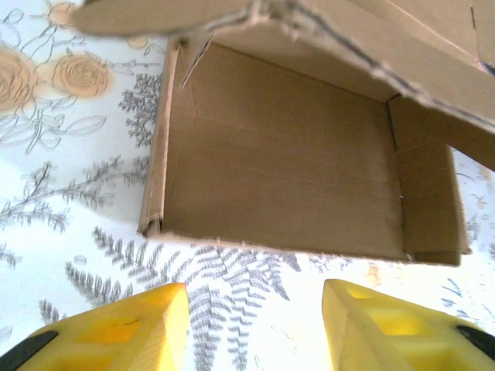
how much further forward from the gripper tips to the box near <312, 116>
I need it in m.
Answer: 0.160 metres
Which way should you move, and how far in each direction, so you point directly at the box near <312, 116>? I need it in m.
Answer: 0.045 metres right, 0.020 metres up
